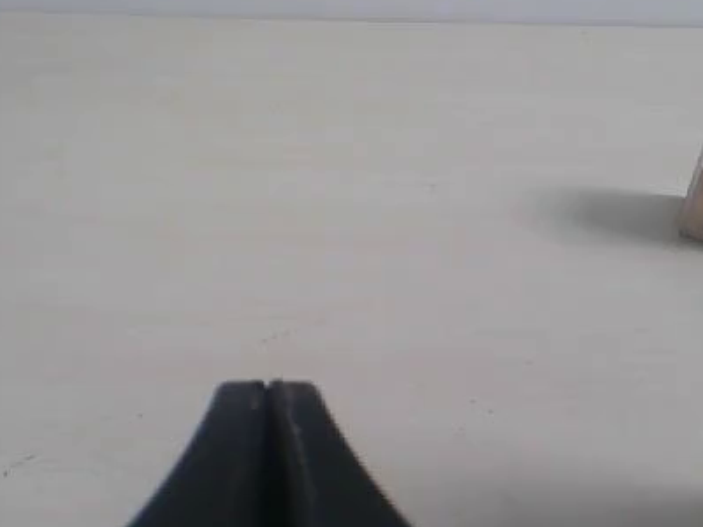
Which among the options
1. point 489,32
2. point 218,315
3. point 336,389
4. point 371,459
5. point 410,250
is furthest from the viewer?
point 489,32

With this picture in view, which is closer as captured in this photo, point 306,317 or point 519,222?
point 306,317

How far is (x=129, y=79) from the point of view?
565mm

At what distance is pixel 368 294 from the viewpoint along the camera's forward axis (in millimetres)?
406

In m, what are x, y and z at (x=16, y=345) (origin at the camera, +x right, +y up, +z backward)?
(-0.145, -0.036, -0.365)

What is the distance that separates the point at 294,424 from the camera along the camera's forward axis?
10.2 cm

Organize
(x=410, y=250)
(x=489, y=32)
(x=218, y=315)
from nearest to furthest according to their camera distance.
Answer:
(x=218, y=315), (x=410, y=250), (x=489, y=32)

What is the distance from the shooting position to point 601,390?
1.208ft

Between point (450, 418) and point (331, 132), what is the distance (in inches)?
8.93

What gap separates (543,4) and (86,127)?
35.7 centimetres

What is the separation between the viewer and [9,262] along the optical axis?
0.407 meters

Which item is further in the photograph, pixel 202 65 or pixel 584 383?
pixel 202 65

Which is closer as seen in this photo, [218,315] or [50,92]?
[218,315]

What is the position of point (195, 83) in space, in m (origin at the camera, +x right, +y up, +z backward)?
(-0.103, 0.120, -0.565)

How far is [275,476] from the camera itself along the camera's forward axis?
0.314 ft

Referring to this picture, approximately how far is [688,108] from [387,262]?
259 millimetres

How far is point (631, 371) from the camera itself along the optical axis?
0.379 metres

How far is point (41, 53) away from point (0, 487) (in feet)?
1.229

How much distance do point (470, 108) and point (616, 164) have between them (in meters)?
0.096

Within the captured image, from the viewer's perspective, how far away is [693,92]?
23.04 inches

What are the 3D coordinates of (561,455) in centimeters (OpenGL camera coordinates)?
(7.8, -7.2, -34.1)

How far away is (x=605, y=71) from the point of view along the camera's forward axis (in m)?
0.606

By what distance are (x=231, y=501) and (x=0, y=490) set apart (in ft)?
0.845
